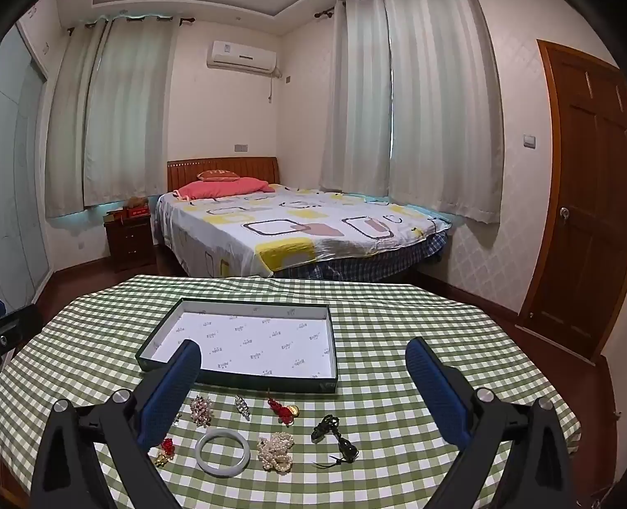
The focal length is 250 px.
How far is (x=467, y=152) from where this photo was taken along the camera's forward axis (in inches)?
52.82

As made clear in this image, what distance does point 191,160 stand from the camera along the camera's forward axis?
2.331 metres

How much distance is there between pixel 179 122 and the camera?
2156 millimetres

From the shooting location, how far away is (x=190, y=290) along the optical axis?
1.999 feet

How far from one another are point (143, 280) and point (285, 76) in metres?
3.037

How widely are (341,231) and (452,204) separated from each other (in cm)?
99.2

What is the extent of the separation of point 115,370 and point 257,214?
1.034 metres

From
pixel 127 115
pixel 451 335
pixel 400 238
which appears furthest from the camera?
pixel 127 115

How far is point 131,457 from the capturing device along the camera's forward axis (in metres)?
0.033

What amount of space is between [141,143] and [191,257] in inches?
63.08

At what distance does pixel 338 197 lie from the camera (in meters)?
2.057

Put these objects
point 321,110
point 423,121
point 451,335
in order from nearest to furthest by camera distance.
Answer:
point 451,335, point 423,121, point 321,110

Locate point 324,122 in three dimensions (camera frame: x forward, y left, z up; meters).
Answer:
(2.348, -0.129, 1.354)

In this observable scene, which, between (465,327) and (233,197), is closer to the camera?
(465,327)

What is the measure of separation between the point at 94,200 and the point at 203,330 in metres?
2.271

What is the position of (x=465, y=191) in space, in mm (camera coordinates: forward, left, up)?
(1438, -1019, 434)

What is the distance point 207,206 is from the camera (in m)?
1.621

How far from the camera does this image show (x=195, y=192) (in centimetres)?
205.0

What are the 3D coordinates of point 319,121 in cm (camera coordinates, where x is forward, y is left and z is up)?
(240.4, -7.7, 139.6)

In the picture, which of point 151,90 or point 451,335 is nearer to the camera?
point 451,335

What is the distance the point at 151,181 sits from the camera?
2.050 m

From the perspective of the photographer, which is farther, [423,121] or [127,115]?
[127,115]

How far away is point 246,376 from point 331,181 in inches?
87.23
